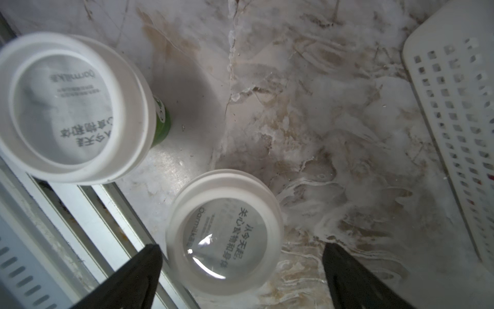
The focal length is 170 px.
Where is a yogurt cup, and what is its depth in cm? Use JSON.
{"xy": [224, 234], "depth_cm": 10.8}
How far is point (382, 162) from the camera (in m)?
0.185
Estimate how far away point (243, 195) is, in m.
0.093
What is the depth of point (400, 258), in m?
0.202
